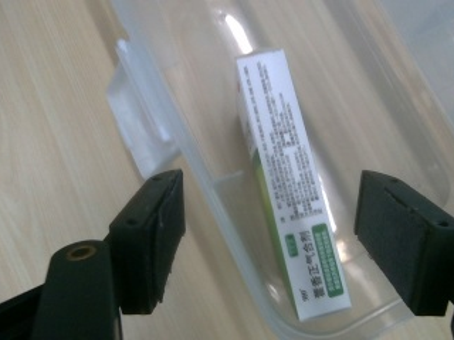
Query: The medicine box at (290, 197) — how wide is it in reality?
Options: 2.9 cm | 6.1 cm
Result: 2.9 cm
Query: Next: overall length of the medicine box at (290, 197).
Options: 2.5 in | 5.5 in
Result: 5.5 in
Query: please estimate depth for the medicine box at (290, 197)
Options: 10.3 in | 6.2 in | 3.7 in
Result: 6.2 in
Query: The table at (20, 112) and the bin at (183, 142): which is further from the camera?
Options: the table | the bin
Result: the table
